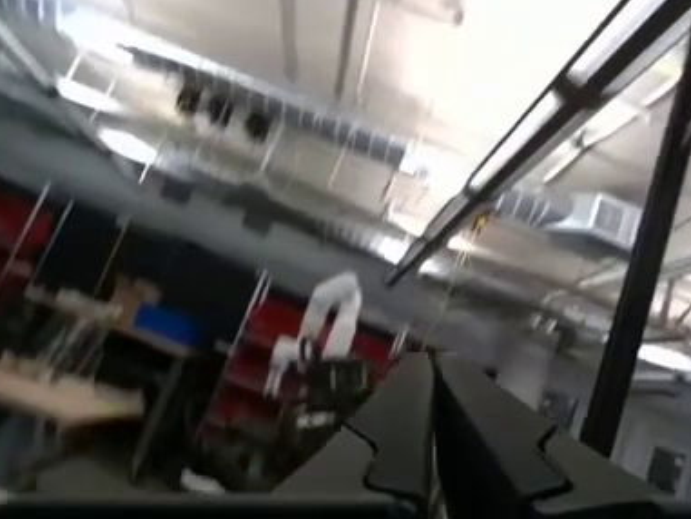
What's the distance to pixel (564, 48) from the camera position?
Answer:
254.6 cm
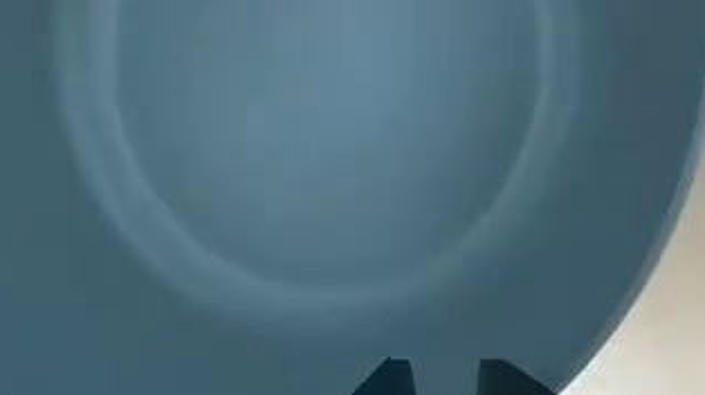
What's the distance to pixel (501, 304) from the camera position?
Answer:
14.9 cm
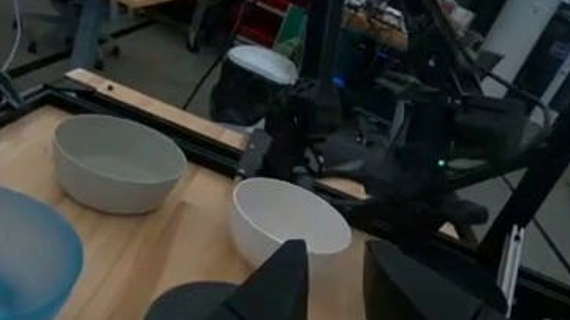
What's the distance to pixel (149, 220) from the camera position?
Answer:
60.5 cm
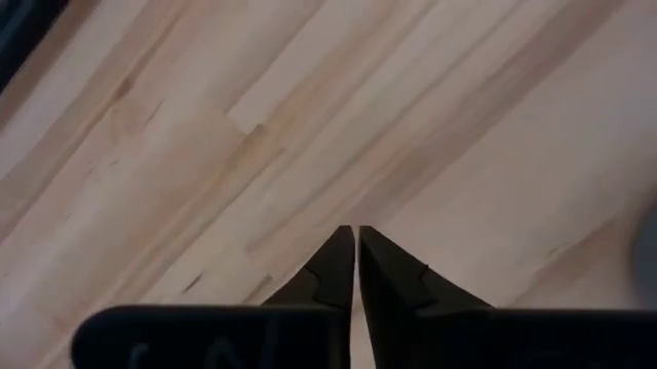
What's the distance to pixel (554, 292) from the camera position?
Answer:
24.3 cm
